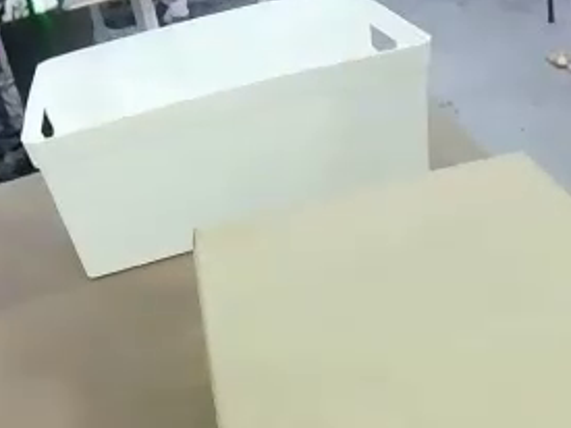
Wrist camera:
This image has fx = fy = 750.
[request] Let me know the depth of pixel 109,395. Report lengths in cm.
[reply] 51.8 centimetres
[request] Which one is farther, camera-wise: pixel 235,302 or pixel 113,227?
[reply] pixel 113,227
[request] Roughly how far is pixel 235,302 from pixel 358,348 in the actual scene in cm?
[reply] 7.5 centimetres
